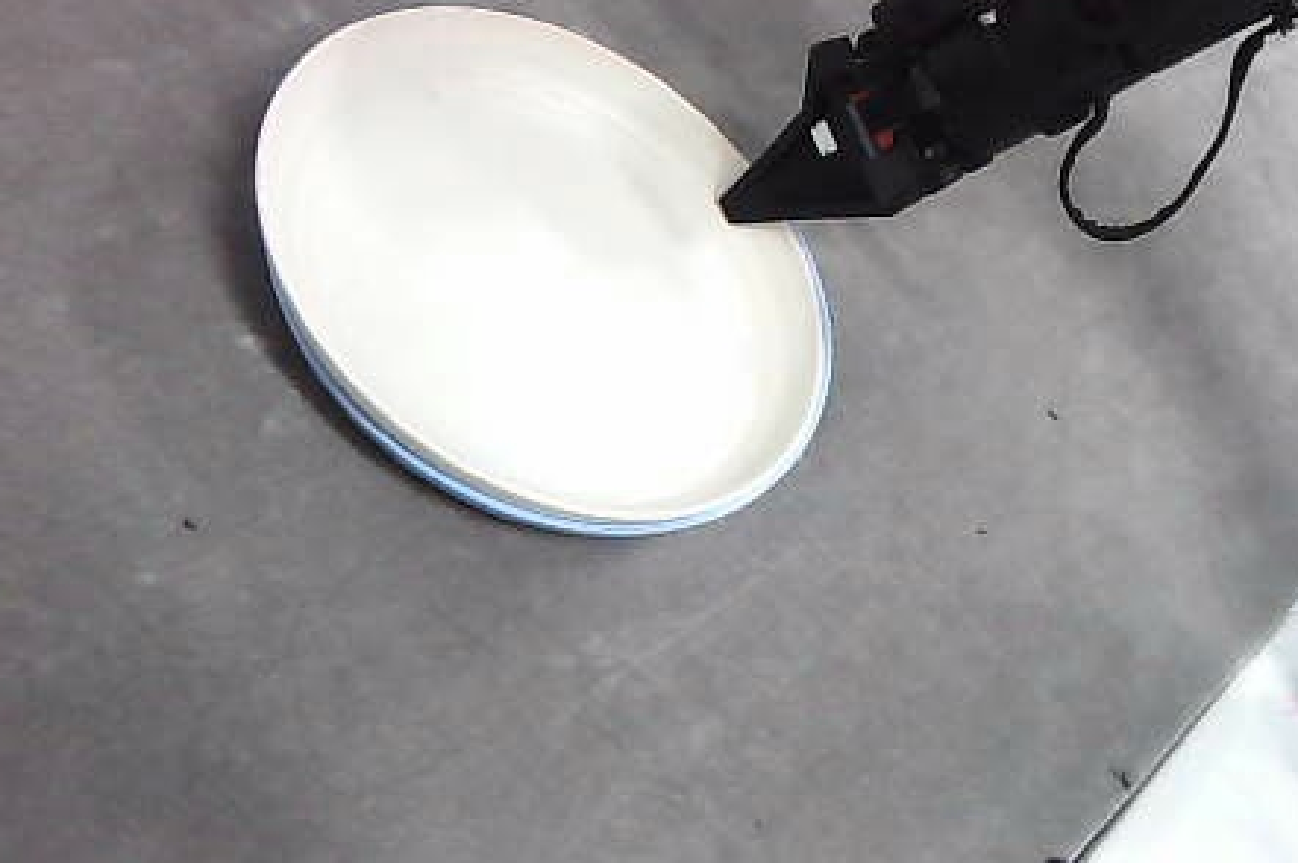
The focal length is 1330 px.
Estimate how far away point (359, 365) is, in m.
0.417
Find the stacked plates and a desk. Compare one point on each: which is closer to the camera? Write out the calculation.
Stacked plates: pixel (535, 265), depth: about 48.0 cm
Desk: pixel (503, 764), depth: about 39.6 cm
Depths: 39.6 < 48.0
Answer: desk
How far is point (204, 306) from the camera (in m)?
0.423
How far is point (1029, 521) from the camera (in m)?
0.534
